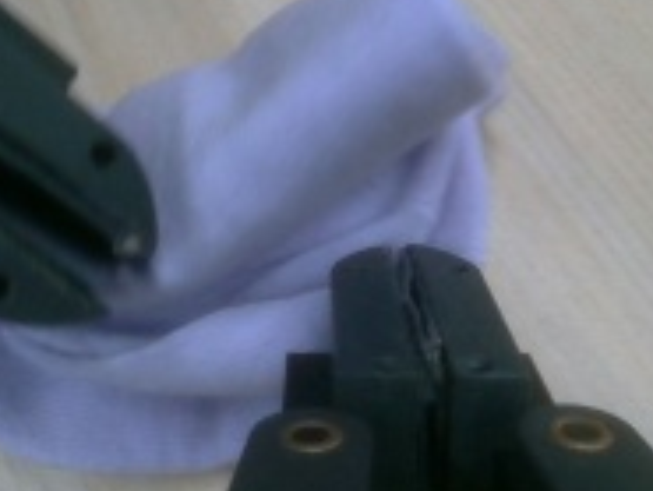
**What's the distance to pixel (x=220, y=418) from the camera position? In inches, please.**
Maybe 4.2in.

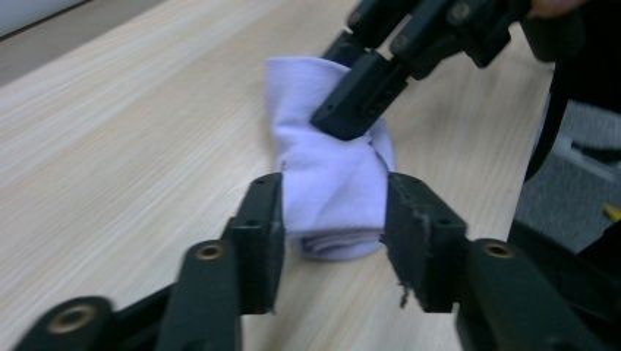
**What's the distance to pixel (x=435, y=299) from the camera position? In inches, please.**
Maybe 2.8in.

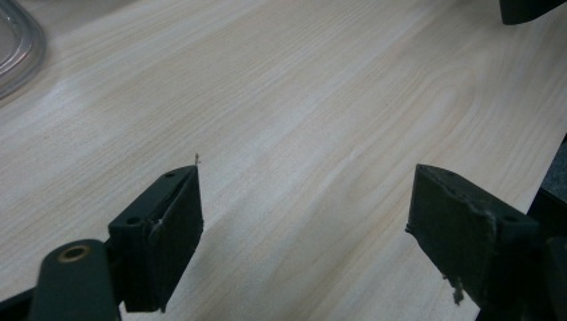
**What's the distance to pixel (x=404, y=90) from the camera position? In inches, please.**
Maybe 6.6in.

